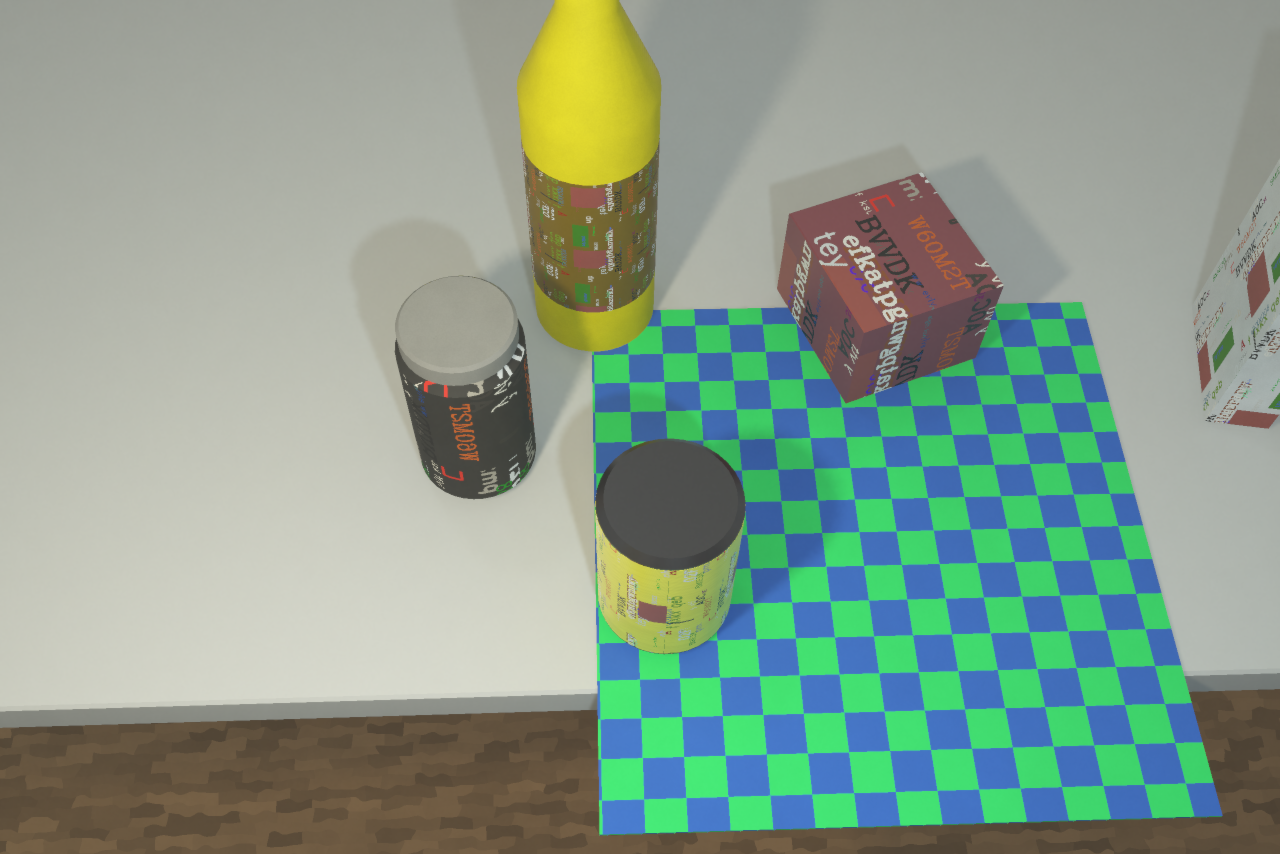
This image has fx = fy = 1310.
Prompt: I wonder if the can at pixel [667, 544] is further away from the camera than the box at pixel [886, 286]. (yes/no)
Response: No

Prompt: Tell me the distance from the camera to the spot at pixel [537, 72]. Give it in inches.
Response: 26.0 in

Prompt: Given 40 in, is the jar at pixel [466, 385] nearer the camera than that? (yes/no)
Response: Yes

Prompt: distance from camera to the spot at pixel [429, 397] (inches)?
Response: 26.5 in

